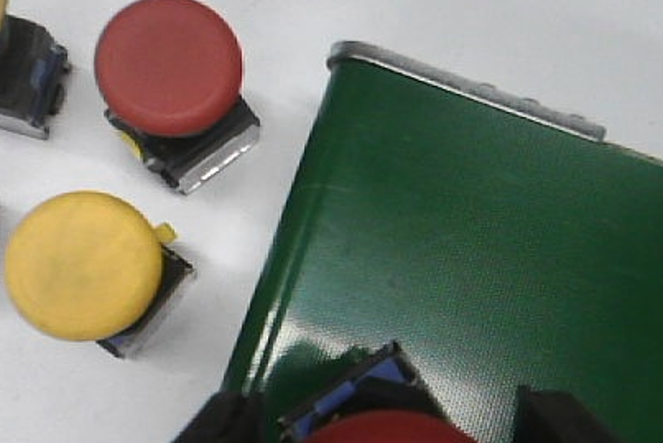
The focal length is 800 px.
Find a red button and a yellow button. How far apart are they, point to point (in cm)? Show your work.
Red button: at (166, 51), depth ≈ 21.2 cm
Yellow button: at (83, 257), depth ≈ 20.2 cm
Gap in the image plane ≈ 5.7 cm
Depth gap = 21.2 − 20.2 = 1.0 cm
Distance = √(gap in the image plane² + depth gap²) = √(5.7² + 1.0²) = 5.8 cm
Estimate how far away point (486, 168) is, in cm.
22.4
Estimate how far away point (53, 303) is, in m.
0.20
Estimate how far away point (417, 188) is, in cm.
22.1
